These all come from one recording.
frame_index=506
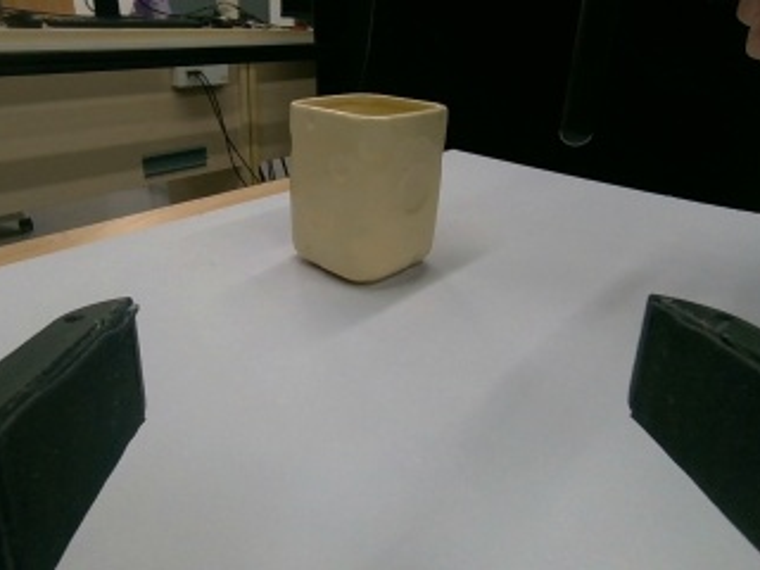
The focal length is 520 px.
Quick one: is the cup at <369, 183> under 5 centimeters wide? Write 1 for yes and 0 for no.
0
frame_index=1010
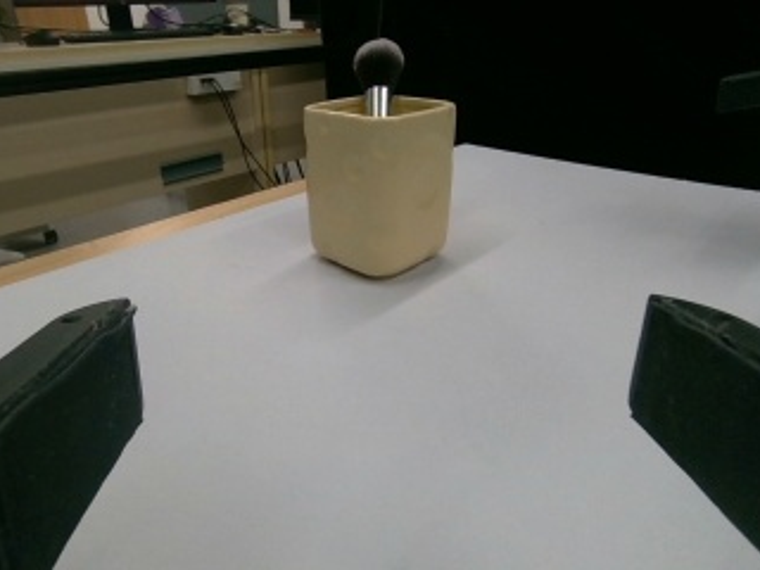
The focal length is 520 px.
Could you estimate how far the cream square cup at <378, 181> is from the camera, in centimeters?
31.8
